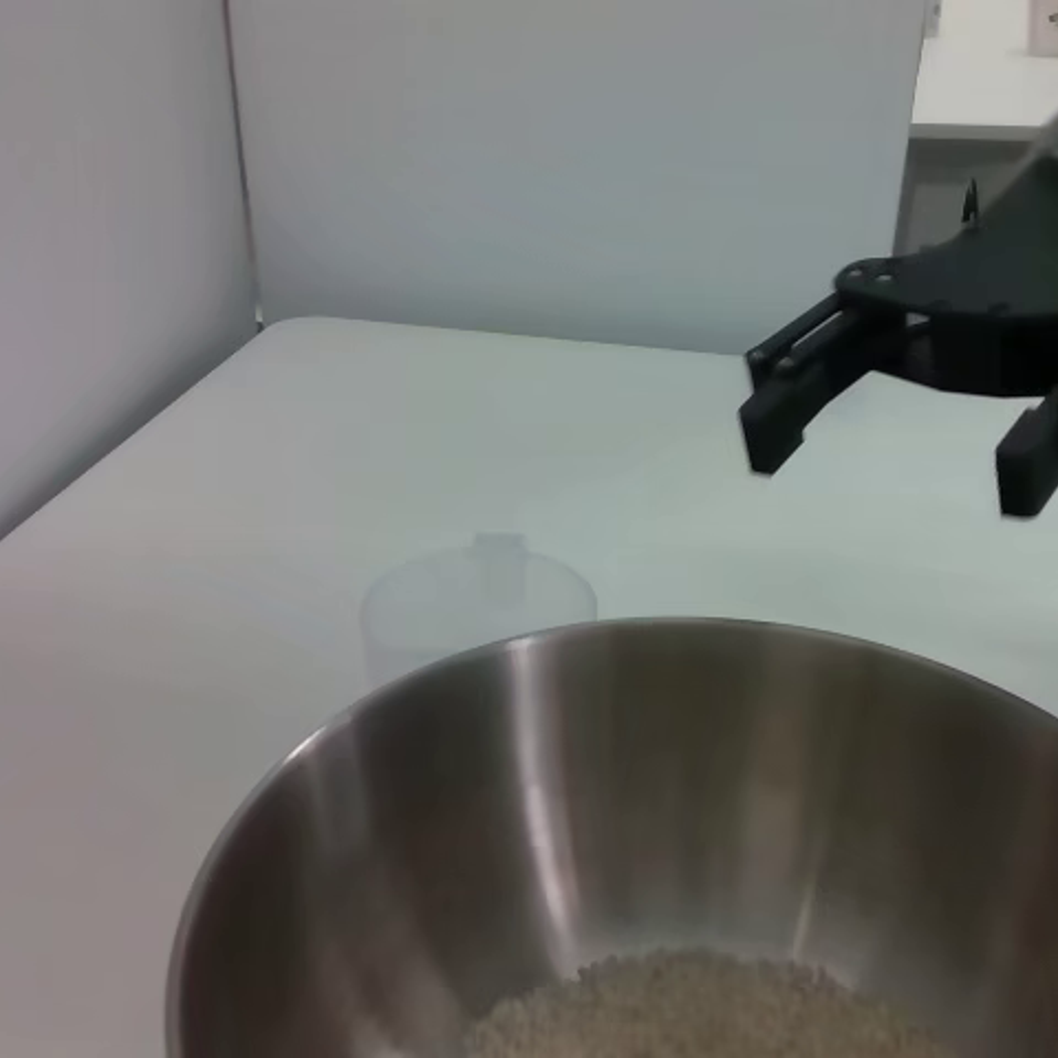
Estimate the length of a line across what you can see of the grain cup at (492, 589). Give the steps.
Actual span ≈ 9.4 cm
Edges: (361, 630), (570, 566)
Span in pixels = √((570 - 361)² + (630 - 566)²) = 219 px
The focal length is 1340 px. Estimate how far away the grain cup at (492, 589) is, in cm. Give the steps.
Depth = focal length × actual span / span in pixels = 1340 × 9.4 / 219 = 57.5 cm
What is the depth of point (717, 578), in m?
0.565
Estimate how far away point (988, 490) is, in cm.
64.0
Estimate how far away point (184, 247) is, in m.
0.749
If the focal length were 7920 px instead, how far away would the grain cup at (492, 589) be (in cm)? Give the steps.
Depth = focal length × actual span / span in pixels = 7920 × 9.4 / 219 = 339.9 cm
